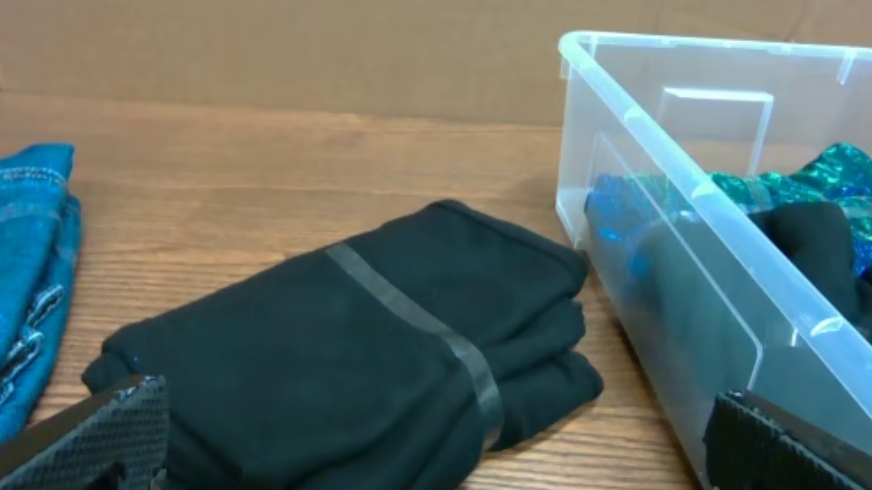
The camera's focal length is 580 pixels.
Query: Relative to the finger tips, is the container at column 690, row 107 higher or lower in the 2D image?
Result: In the 2D image, the container at column 690, row 107 appears higher than the finger tips.
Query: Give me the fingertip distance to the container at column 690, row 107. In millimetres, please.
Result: 423 millimetres in a straight line.
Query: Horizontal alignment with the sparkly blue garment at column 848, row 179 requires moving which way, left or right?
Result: Right, I think.
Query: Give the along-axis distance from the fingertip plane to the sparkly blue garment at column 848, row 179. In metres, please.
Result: Approx. 0.318 metres.
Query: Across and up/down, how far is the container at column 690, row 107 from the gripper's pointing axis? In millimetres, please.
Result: To line the gripper up with the container at column 690, row 107 in its own frame, it should move 196 millimetres to the right and 56 millimetres down.
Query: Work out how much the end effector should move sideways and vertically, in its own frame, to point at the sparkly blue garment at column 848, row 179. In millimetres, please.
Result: It's 301 millimetres to the right and 95 millimetres down.
